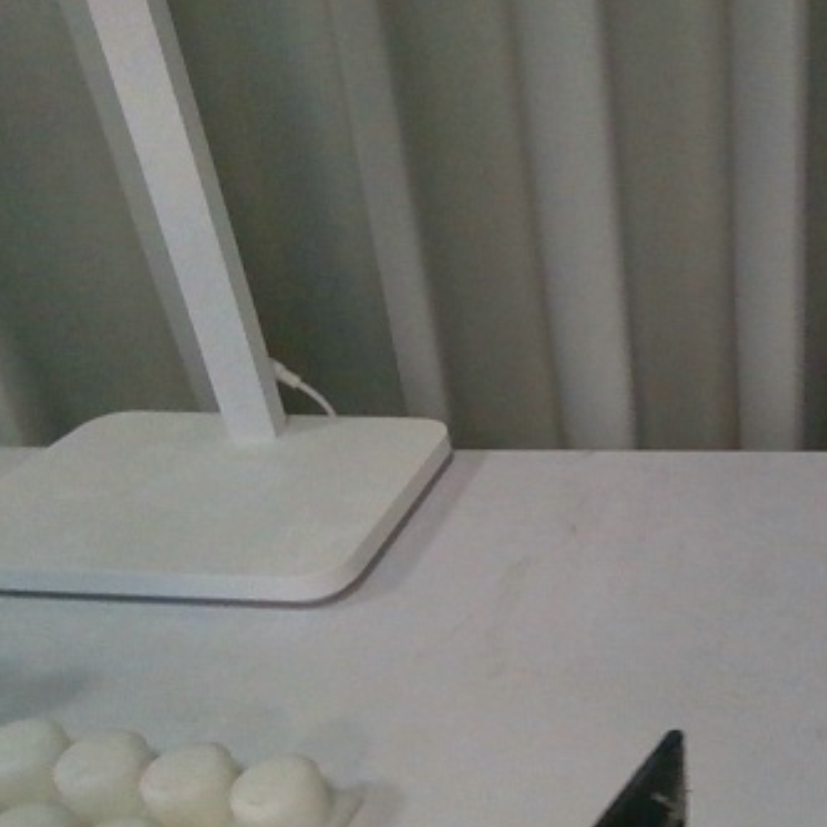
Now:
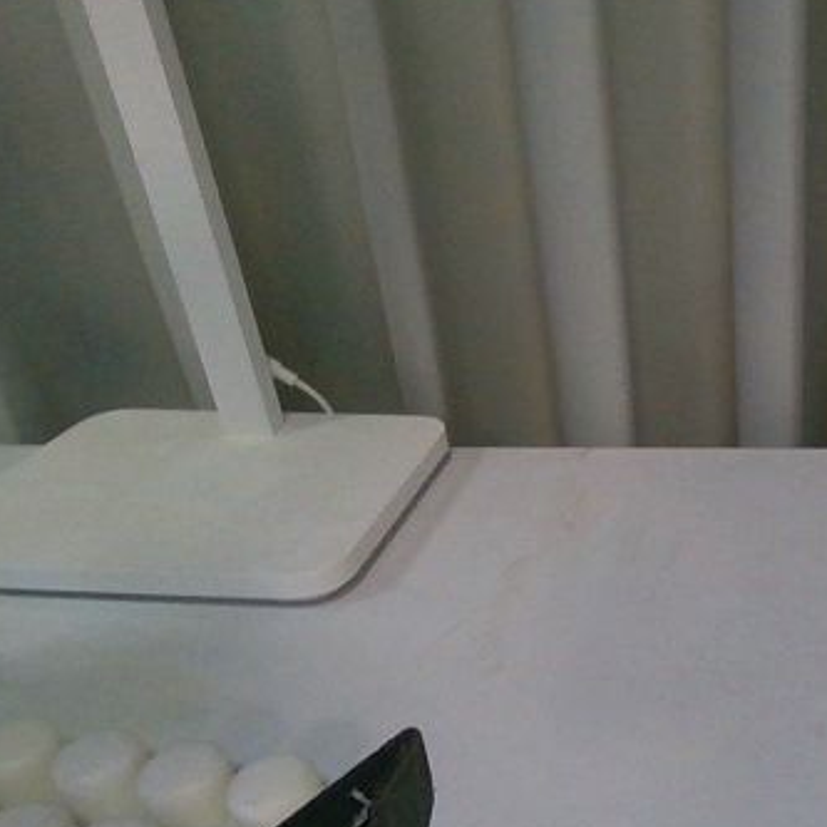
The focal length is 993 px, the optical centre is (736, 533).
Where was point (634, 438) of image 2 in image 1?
[636, 440]
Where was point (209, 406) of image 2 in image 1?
[213, 407]
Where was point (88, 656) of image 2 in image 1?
[91, 658]
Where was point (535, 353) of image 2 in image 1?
[537, 356]
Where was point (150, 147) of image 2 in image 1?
[154, 151]
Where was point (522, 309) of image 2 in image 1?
[524, 311]
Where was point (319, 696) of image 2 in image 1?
[321, 698]
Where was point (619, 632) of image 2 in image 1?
[620, 634]
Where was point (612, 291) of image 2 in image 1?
[614, 294]
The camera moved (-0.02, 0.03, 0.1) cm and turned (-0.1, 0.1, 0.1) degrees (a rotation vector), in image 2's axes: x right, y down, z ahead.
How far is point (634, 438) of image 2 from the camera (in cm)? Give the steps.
Match in image 1: (636, 440)
Lens distortion: small
Corrected for the turn = (636, 440) rotated by (0.1, -0.1, -0.1) degrees = (634, 438)
Parallax in x = 634 - 634 = 0 px, too small to triangulate
Depth ≈ 59.6 cm
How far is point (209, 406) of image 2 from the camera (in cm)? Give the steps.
Match in image 1: (213, 407)
Lens distortion: small
Corrected for the turn = (213, 407) rotated by (0.1, -0.1, -0.1) degrees = (210, 406)
Parallax in x = 210 - 209 = 1 px, too small to triangulate
Depth ≈ 56.1 cm
